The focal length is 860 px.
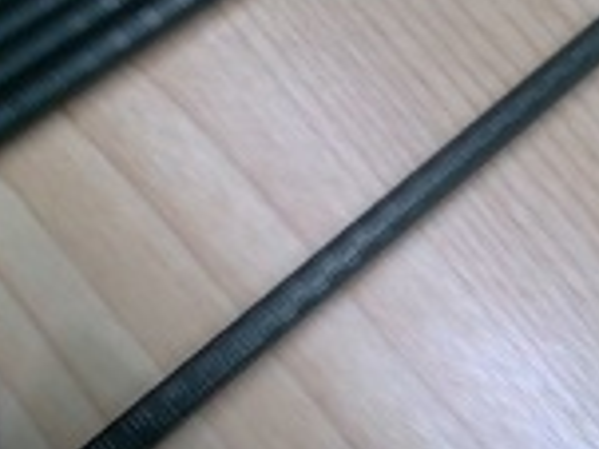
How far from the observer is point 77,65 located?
110mm

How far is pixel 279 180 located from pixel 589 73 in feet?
0.138

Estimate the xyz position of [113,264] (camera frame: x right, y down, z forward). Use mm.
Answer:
(-22, 5, 103)

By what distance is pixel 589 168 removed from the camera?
0.346 feet

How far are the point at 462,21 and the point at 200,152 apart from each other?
0.125ft

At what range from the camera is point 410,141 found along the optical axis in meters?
0.108

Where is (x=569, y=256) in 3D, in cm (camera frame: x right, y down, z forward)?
(3.2, 0.4, 10.1)

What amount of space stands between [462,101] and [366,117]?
0.012m

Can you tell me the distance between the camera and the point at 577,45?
0.365 feet

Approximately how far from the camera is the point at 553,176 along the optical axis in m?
0.105

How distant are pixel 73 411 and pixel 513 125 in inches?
2.47

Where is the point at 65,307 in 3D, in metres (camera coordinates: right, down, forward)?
(-0.027, 0.010, 0.101)

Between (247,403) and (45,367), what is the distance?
0.078 feet

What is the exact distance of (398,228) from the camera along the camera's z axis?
103 mm

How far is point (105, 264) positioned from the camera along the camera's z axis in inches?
4.06

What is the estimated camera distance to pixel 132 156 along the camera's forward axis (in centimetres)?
10.8

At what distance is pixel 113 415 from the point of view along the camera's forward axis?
0.316 feet

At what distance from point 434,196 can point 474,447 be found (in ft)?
0.099
